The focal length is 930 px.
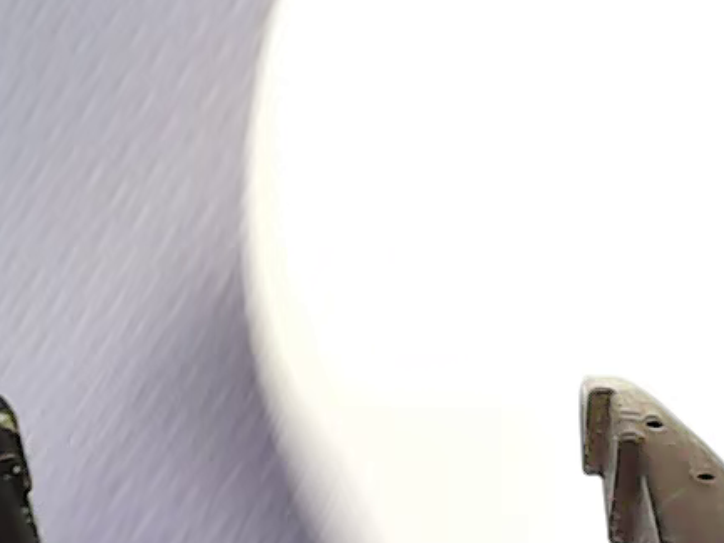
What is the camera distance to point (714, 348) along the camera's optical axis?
0.177 m

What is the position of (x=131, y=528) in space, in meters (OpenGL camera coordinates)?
(-0.059, -0.064, -0.211)

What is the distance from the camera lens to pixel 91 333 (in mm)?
219

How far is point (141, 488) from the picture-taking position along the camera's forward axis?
0.212 metres

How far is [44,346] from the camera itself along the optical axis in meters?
0.223

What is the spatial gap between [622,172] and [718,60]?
33mm

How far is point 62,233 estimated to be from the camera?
22.5cm

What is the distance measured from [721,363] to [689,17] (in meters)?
0.076

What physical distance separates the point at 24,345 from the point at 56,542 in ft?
0.173

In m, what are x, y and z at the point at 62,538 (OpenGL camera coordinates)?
(-0.080, -0.071, -0.217)

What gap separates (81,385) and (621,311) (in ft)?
0.430

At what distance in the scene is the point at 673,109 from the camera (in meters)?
0.185

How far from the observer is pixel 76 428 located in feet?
0.714

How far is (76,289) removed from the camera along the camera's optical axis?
0.728 ft

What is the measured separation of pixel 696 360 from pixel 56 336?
0.504ft

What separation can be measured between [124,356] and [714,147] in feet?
0.475

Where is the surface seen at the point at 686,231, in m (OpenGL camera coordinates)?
(0.067, 0.008, -0.182)

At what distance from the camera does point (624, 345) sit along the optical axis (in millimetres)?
184
